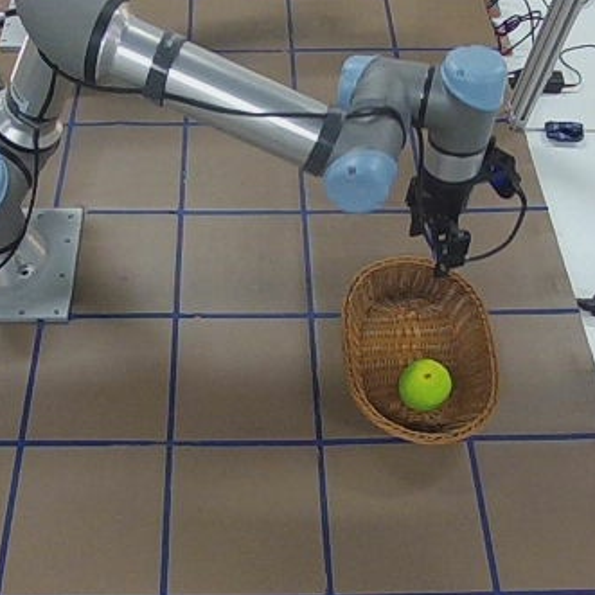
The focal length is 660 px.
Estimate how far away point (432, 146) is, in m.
0.843
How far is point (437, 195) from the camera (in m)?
0.899
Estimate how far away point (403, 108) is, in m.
0.771
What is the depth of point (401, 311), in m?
1.161
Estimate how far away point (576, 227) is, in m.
1.370
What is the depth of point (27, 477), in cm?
103.8
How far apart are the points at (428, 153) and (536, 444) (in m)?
0.506
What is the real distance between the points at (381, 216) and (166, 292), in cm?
44.8
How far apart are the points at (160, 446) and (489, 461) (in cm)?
52.1
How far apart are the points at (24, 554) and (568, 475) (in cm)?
83.8
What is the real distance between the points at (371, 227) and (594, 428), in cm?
52.5
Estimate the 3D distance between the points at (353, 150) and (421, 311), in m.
0.500
